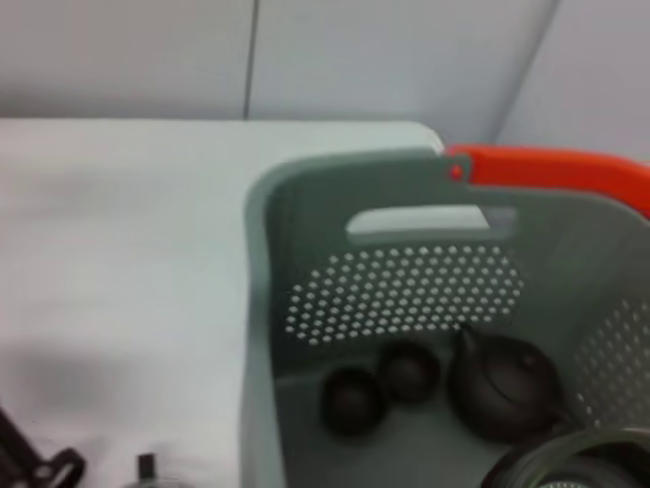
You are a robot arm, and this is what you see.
Question: Compute the depth of point (407, 395) in camera coordinates. Answer in m.
Answer: Maybe 0.437 m.

Question: What's the straight distance from point (5, 28) over to point (156, 305), in m?
Answer: Just about 0.306 m.

Question: How far is point (226, 258) from me, looking through this camera, in m?
Answer: The depth is 0.525 m.

Question: What's the range from the camera to point (5, 28), in m?
Answer: It's roughly 0.566 m from the lens.

Question: Find the depth of point (353, 298). Answer in m.
Answer: About 0.408 m from the camera.

